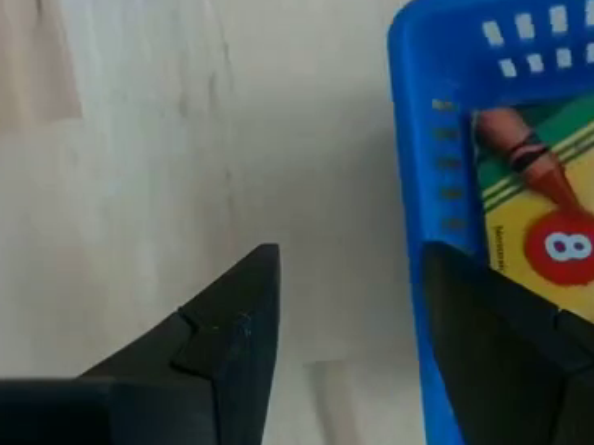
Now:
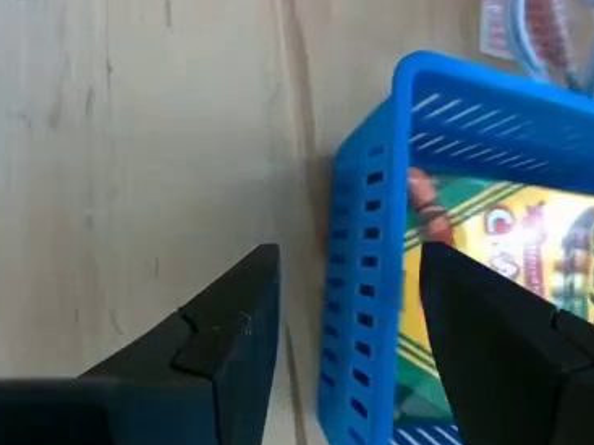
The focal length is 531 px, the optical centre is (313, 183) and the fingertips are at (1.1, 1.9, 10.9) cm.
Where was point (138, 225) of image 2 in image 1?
[275, 199]
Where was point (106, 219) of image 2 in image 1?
[244, 195]
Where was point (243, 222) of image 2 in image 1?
[375, 183]
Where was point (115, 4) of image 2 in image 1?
out of view
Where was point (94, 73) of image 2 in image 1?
[212, 54]
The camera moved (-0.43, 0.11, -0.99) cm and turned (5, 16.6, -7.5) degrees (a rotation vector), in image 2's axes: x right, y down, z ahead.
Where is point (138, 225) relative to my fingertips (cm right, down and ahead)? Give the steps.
Same point in image 1: (275, 199)
Lens distortion: small
Corrected for the turn = (275, 199) rotated by (-5, -16.6, 7.5) degrees = (107, 232)
Shift in x = 107 - 138 = -31 px
Pixels from centre = 107 - 313 = -206 px
Depth = (focal length * move right - pixels from centre * move ahead) / shift = (531 * (-0.43) - (-206) * (-0.99)) / (-31) = (-228.33 - 203.94) / (-31) = -432.27 / (-31) = 13.9 cm
Right of the camera = (x - centre x) * depth / focal length = (138 - 313) * 13.9 / 531 = -4.6 cm
Down from the camera = (y - centre y) * depth / focal length = (225 - 183) * 13.9 / 531 = 1.1 cm
From the fingertips = (right, down, depth) - fingertips = (-4.6, 1.1, 13.9) - (1.1, 1.9, 10.9) = (-5.7, -0.8, 3.0) cm
Would closing now pinch that exact spot? no
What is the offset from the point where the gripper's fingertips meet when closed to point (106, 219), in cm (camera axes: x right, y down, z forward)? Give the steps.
Same point in image 1: (244, 195)
Lens distortion: small
Corrected for the turn = (244, 195) rotated by (-5, -16.6, 7.5) degrees = (72, 224)
Shift in x = 72 - 106 = -34 px
Pixels from centre = 72 - 313 = -241 px
Depth = (focal length * move right - pixels from centre * move ahead) / shift = (531 * (-0.43) - (-241) * (-0.99)) / (-34) = (-228.33 - 238.59) / (-34) = -466.92 / (-34) = 13.7 cm
Right of the camera = (x - centre x) * depth / focal length = (106 - 313) * 13.7 / 531 = -5.3 cm
Down from the camera = (y - centre y) * depth / focal length = (219 - 183) * 13.7 / 531 = 0.9 cm
From the fingertips = (right, down, depth) - fingertips = (-5.3, 0.9, 13.7) - (1.1, 1.9, 10.9) = (-6.4, -1.0, 2.8) cm
Would closing now pinch that exact spot? no
